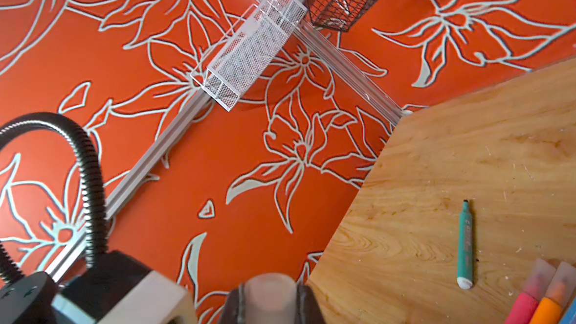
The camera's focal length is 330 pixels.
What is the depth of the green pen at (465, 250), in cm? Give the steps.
Actual size ≈ 11.5 cm
Opposite edges: (465, 199), (465, 289)
Apparent size = 289 − 199 = 90 px
Depth = focal length × actual size / apparent size = 330 × 11.5 / 90 = 42.2 cm
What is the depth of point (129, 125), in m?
0.730
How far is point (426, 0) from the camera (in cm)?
60.3
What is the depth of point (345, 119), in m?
0.872
